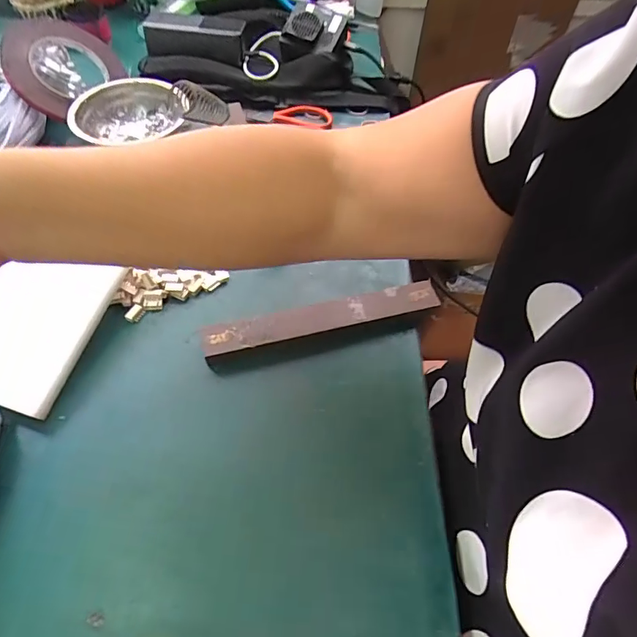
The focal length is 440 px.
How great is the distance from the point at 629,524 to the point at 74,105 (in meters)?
0.613

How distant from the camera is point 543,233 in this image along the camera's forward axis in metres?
0.221

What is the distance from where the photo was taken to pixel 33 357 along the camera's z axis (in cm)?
34.9

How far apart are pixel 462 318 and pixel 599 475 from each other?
0.612 ft

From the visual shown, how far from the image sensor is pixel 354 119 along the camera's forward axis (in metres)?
0.558

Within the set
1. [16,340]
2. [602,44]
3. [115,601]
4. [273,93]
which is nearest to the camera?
[602,44]

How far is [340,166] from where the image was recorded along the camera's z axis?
10.40 inches

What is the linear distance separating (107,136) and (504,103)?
0.462 m

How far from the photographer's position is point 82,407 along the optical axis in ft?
1.141

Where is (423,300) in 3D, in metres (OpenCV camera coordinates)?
(0.094, -0.016, 0.398)

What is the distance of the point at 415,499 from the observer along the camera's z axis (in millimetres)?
318

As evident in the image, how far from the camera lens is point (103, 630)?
0.268 m

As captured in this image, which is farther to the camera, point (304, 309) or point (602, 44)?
point (304, 309)

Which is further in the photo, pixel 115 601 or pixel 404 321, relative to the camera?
pixel 404 321

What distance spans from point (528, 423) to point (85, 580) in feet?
0.933

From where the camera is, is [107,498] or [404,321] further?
[404,321]

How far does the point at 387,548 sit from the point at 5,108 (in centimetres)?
55.8

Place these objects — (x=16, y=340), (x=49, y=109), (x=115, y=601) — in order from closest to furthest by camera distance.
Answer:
(x=115, y=601), (x=16, y=340), (x=49, y=109)

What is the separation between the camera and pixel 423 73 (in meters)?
0.767

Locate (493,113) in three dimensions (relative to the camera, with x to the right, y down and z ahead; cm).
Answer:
(8.2, -9.6, 20.9)

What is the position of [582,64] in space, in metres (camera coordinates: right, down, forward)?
(0.107, -0.103, 0.180)

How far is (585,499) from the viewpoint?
221 mm

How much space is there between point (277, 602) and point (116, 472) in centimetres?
14.4
